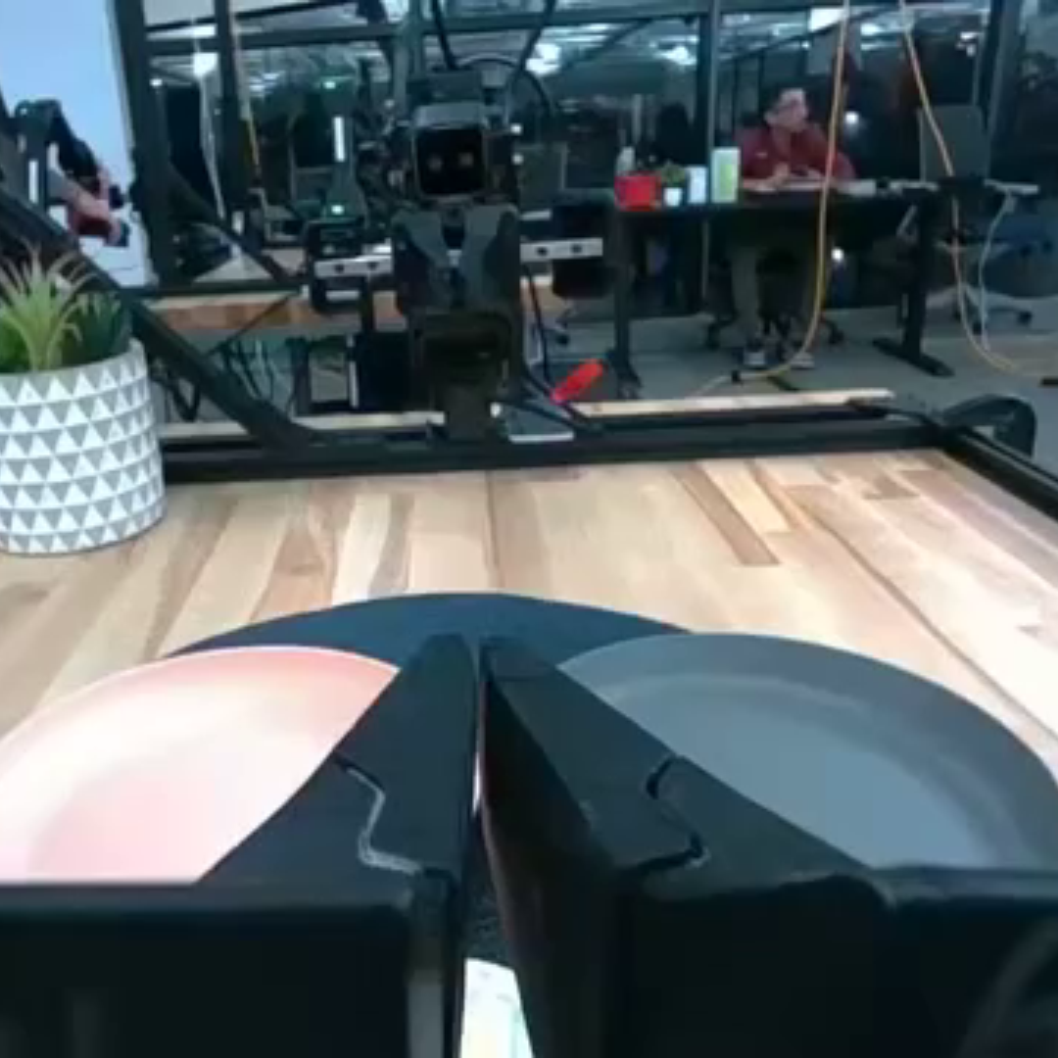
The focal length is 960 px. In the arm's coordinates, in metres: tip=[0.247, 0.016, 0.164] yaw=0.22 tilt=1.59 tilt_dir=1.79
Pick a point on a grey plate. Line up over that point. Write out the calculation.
Grey plate: at (836, 736)
Where the gripper would land: below the picture
Offset right in the picture ~ 0.152 m
Offset up in the picture ~ 0.246 m
Picture right, in the arm's axes = (cos(yaw), sin(yaw)) = (cos(0.22), sin(0.22)) = (0.976, 0.218)
Picture up, in the arm's axes = (-sin(yaw), cos(yaw)) = (-0.218, 0.976)
Move = offset right * picture right + offset up * picture up = 0.152 * (0.976, 0.218) + 0.246 * (-0.218, 0.976) = (0.095, 0.273) m
New position = tip + move = (0.247, 0.016) + (0.095, 0.273) = (0.342, 0.289) m
Distance to move = sqrt(0.095**2 + 0.273**2) = 0.289 m
Lined up to begin with (within 0.02 m)? 0.289 >= 0.02, so no
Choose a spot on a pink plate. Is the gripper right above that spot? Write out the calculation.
Pink plate: at (124, 789)
Where the gripper would land: below the picture
Offset right in the picture ~ -0.138 m
Offset up in the picture ~ 0.231 m
Picture right, in the arm's axes = (cos(yaw), sin(yaw)) = (cos(0.22), sin(0.22)) = (0.976, 0.218)
Picture up, in the arm's axes = (-sin(yaw), cos(yaw)) = (-0.218, 0.976)
Move = offset right * picture right + offset up * picture up = -0.138 * (0.976, 0.218) + 0.231 * (-0.218, 0.976) = (-0.185, 0.195) m
New position = tip + move = (0.247, 0.016) + (-0.185, 0.195) = (0.062, 0.211) m
Distance to move = sqrt((-0.185)**2 + 0.195**2) = 0.269 m
Lined up (within 0.02 m)? 0.269 >= 0.02, so no
